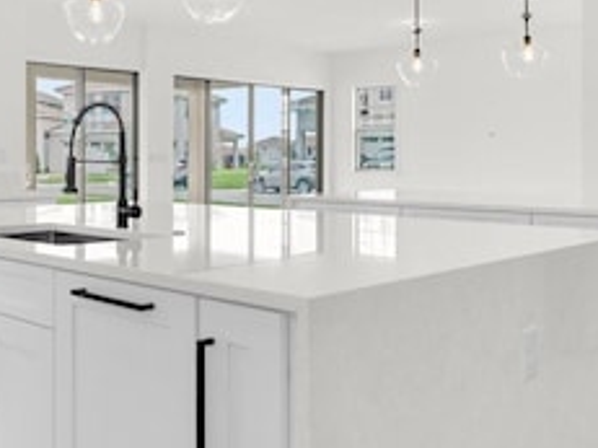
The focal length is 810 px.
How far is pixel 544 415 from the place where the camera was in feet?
6.40

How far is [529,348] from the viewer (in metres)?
1.88

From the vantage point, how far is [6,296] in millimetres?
1981

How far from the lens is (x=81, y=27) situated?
3.65 m

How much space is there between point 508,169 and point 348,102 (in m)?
2.71

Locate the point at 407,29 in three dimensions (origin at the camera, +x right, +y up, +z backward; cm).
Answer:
(136, 249, -1022)

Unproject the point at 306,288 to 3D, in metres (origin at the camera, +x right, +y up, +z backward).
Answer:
(0.01, -0.11, -1.36)

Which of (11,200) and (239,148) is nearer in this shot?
(11,200)

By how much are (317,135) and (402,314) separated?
1102 cm

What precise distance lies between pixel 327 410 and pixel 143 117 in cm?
848

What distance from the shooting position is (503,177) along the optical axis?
1090cm

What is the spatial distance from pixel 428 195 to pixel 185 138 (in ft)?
19.3

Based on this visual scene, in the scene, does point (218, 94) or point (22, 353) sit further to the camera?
point (218, 94)

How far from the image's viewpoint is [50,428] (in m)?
1.86

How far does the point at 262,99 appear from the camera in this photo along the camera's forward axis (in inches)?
449

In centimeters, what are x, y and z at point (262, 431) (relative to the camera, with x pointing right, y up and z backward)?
(-6, -34, -137)

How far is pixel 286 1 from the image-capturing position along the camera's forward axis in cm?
823

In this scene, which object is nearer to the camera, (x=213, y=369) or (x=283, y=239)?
(x=213, y=369)

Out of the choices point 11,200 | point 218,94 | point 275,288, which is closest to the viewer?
point 275,288

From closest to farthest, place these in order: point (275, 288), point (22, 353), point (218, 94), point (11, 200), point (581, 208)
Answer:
point (275, 288) → point (22, 353) → point (581, 208) → point (11, 200) → point (218, 94)

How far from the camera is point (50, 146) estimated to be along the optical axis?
860cm

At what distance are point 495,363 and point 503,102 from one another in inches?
371

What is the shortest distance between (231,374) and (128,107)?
8.44 meters
